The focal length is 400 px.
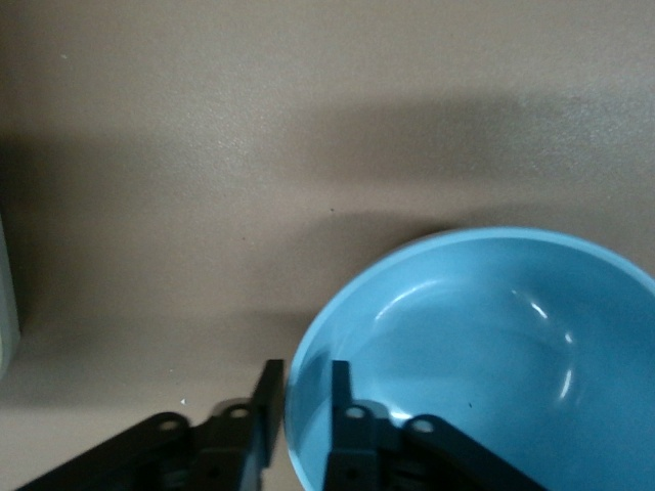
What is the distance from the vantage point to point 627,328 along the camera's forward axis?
132mm

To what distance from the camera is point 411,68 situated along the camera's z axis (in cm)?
14.5

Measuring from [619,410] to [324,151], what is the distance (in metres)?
0.143

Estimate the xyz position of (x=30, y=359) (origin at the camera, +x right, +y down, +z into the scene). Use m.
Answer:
(-0.143, 0.052, 0.187)

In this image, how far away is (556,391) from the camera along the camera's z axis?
15.6 cm

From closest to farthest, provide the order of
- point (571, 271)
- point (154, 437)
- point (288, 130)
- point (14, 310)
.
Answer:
point (154, 437), point (571, 271), point (288, 130), point (14, 310)

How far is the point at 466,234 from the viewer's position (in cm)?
12.0

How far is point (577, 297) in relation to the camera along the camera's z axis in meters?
0.139

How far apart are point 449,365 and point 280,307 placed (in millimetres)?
75

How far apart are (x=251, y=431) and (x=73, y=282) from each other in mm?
117

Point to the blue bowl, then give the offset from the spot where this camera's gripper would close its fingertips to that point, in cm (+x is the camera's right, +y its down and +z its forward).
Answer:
(481, 358), offset (7.2, -1.8, -0.4)

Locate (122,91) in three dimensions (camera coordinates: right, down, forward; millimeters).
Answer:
(-81, -62, 153)

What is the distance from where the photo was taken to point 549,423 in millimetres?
156

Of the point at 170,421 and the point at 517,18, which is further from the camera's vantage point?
the point at 517,18

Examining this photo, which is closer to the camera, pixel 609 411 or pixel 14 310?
pixel 609 411

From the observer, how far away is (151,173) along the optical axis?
0.527ft

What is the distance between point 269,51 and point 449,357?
0.138m

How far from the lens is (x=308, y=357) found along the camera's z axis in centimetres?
13.5
